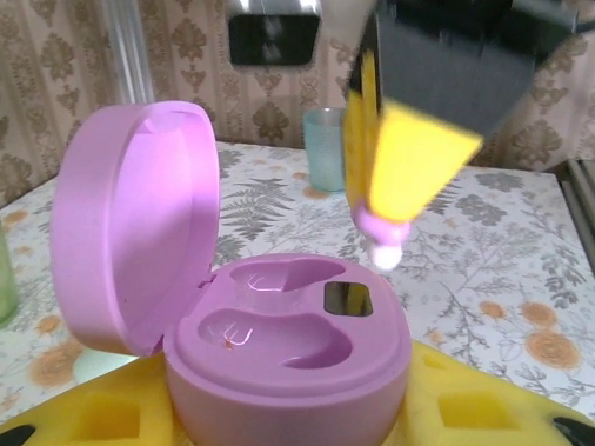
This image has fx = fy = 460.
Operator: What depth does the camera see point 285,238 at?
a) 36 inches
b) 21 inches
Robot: b) 21 inches
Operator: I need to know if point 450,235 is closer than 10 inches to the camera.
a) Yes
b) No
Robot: b) No
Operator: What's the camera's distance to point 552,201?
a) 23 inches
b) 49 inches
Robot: a) 23 inches
